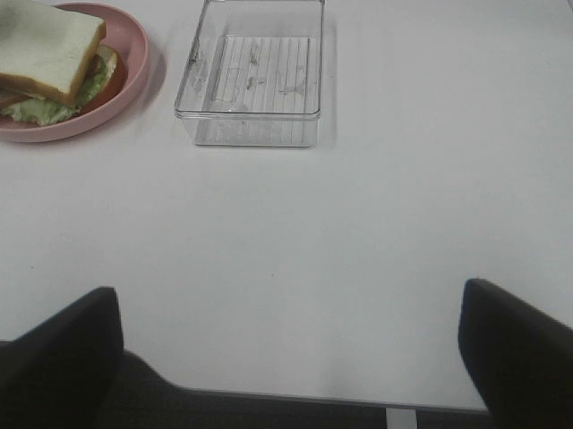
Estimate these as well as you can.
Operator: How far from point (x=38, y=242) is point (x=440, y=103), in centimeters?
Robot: 39.6
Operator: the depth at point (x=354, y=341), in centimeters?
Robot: 32.3
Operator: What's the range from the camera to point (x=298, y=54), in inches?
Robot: 20.0
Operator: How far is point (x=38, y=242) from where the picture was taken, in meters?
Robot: 0.383
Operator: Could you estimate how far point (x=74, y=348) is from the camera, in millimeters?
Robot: 94
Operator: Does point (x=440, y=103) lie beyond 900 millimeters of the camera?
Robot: no
